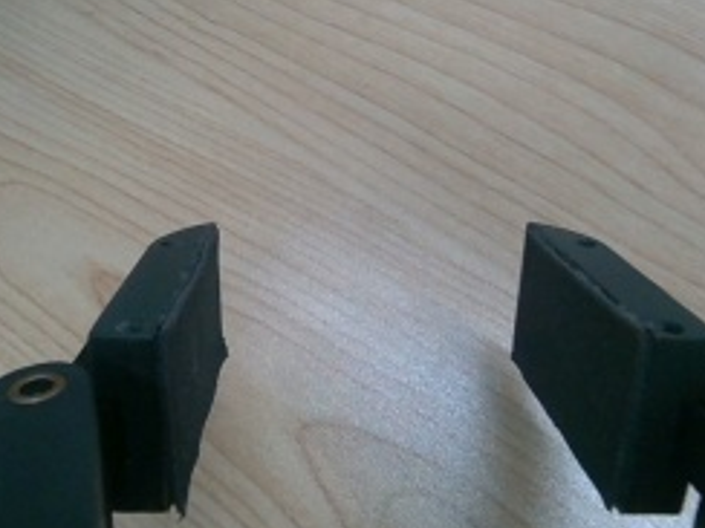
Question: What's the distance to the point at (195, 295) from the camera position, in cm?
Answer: 8.2 cm

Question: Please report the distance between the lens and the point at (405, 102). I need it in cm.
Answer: 15.6 cm

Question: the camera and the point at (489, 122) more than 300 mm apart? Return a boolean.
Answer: False

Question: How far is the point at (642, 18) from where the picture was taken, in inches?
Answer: 6.5 in

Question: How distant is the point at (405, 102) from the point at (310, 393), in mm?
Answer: 77 mm

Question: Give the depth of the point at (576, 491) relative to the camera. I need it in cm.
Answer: 11.2 cm

